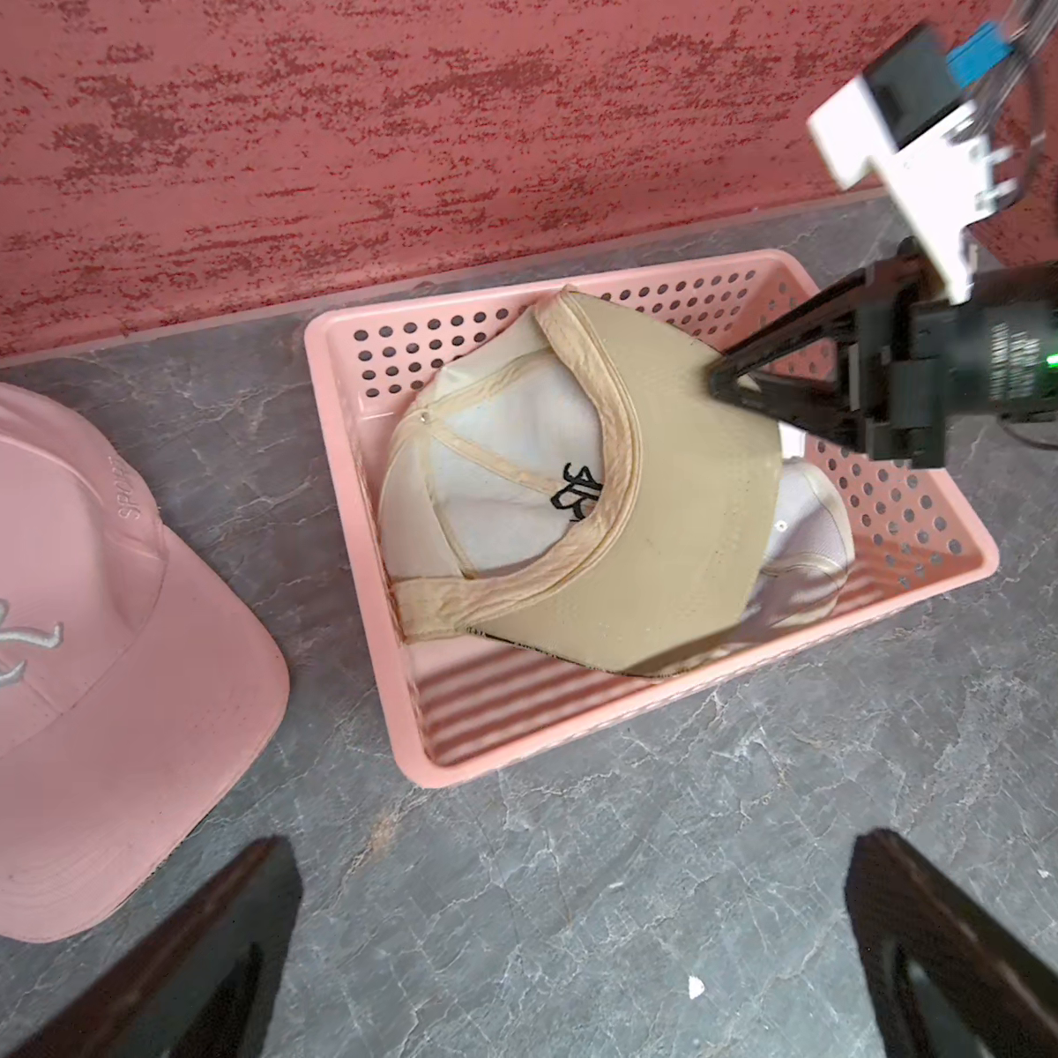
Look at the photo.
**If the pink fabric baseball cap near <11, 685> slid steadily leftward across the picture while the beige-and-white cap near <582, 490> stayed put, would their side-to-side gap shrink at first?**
no

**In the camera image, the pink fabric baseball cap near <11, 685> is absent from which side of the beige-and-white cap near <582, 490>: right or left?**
right

